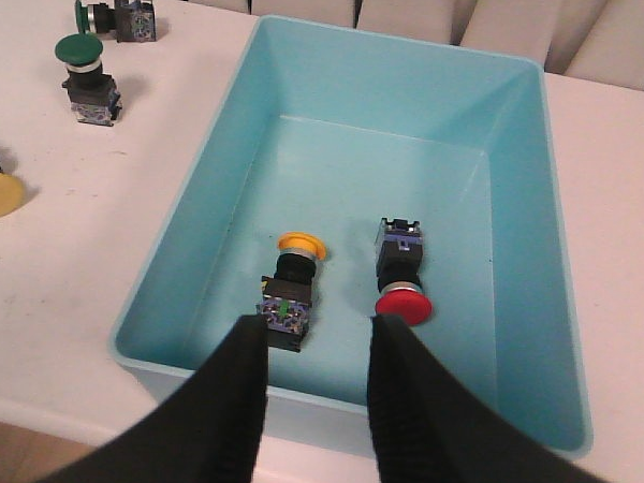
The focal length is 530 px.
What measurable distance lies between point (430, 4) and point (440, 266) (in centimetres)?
30.1

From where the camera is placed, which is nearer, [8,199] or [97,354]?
[97,354]

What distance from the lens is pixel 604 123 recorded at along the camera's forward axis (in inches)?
21.62

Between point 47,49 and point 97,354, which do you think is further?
point 47,49

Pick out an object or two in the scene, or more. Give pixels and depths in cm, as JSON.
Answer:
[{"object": "box", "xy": [520, 110], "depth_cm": 44.4}]

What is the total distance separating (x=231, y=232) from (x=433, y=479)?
372 mm

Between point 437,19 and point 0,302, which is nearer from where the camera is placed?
point 0,302

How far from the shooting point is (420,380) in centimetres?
8.5

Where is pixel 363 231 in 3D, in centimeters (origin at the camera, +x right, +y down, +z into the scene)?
(3.4, -0.9, 43.8)

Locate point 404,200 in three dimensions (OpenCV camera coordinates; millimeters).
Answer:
(72, -36, 461)

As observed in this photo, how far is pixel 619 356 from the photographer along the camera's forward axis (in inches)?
15.58

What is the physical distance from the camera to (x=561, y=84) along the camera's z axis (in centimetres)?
58.0

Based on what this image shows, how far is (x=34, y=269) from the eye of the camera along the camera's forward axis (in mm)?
396

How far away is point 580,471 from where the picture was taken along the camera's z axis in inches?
2.48

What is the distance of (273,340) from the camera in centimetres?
36.0

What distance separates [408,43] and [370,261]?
0.597 ft

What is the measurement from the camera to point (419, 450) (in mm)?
74

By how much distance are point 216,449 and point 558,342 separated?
272mm
